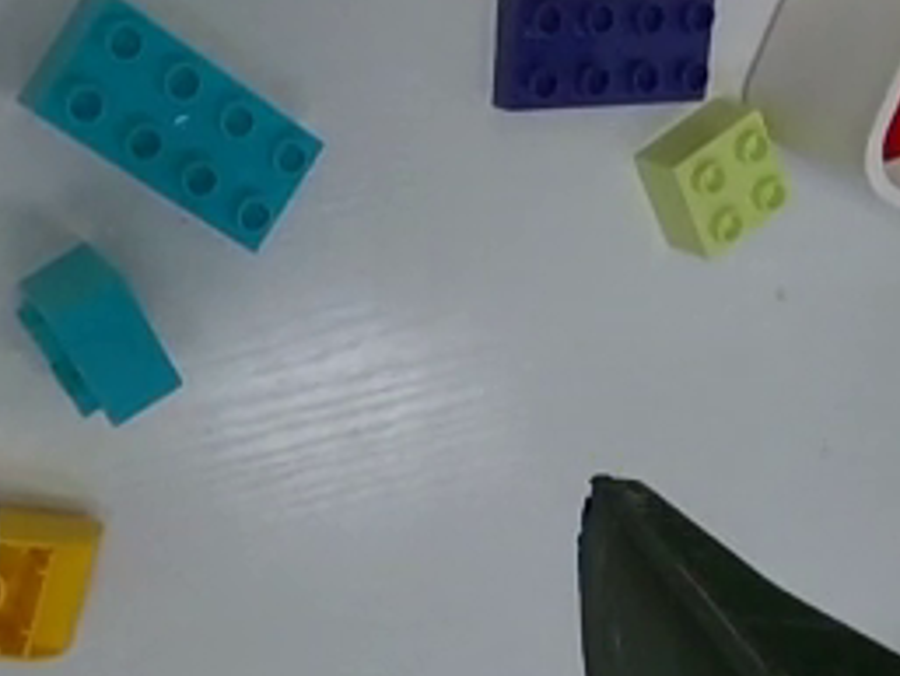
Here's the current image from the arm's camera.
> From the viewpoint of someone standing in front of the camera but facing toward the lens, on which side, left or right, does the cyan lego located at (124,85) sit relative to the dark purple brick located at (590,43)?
right
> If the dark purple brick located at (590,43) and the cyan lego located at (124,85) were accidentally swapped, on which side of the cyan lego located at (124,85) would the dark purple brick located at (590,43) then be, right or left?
left
